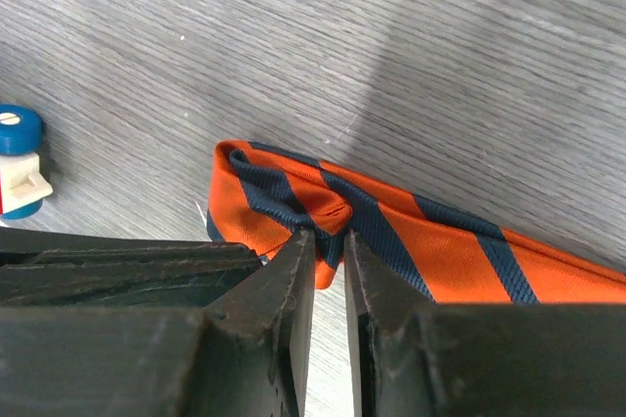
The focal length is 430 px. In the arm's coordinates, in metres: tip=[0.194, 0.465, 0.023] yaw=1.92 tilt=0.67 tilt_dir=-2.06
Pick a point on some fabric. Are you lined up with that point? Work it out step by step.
Fabric: at (280, 191)
Spot straight below the gripper: (328, 238)
Error right in the picture ≈ -0.015 m
Error up in the picture ≈ 0.017 m
Picture right, in the arm's axes = (cos(yaw), sin(yaw)) = (cos(1.92), sin(1.92)) = (-0.342, 0.940)
Picture up, in the arm's axes = (-sin(yaw), cos(yaw)) = (-0.940, -0.342)
Move = error right × picture right + error up × picture up = -0.015 × (-0.342, 0.940) + 0.017 × (-0.940, -0.342) = (-0.011, -0.020) m
New position = tip + move = (0.194, 0.465) + (-0.011, -0.020) = (0.183, 0.445) m
Distance to move = √((-0.011)² + (-0.020)²) = 0.023 m
Lined up (within 0.02 m)? 0.023 ≥ 0.02, so no
